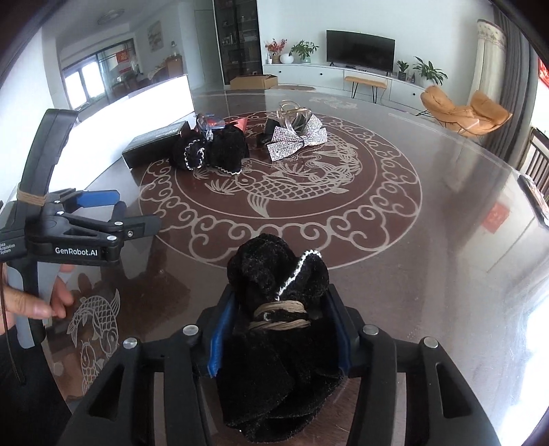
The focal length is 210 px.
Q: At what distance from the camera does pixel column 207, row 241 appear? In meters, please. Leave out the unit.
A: 0.17
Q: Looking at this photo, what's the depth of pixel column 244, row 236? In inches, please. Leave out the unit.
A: 7
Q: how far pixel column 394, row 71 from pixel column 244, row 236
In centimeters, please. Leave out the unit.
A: 314
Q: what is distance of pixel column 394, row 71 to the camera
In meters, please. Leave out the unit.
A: 1.84
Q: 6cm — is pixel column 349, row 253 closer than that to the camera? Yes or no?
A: No
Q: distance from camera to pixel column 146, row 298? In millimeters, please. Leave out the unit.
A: 140
